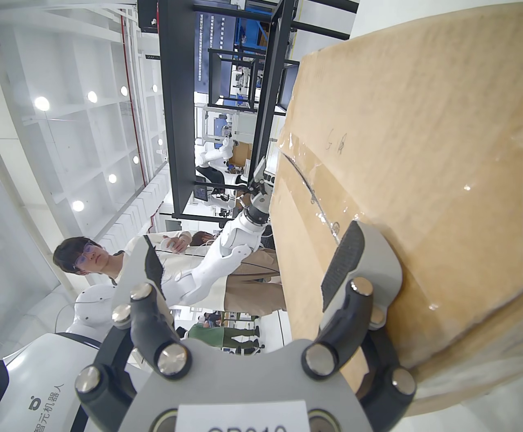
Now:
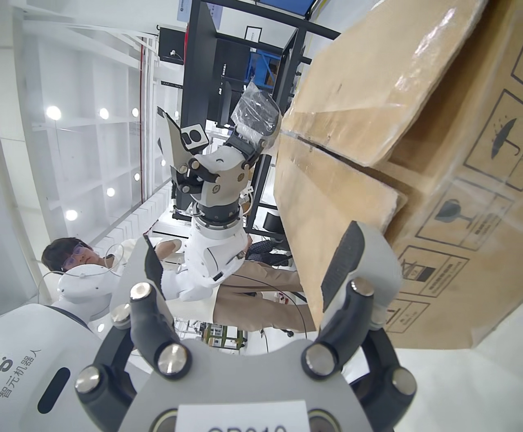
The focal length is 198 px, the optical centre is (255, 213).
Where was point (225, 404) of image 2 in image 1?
on the gripper
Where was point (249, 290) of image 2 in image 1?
[256, 277]
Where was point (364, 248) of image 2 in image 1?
on the gripper
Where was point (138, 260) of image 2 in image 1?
on the gripper
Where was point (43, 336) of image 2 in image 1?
[64, 367]
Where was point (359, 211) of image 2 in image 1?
hidden
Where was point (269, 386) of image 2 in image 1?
on the gripper
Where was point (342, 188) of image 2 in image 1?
hidden
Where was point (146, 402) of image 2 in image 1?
on the gripper
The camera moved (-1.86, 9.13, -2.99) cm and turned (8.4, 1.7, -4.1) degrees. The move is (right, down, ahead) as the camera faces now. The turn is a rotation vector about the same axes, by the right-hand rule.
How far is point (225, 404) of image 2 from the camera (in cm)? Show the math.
In image 1: it moves with the camera, so can't triangulate
Depth by eye ≈ 4.7 cm
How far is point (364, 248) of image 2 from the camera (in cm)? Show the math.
In image 1: it moves with the camera, so can't triangulate
Depth by eye ≈ 8.1 cm
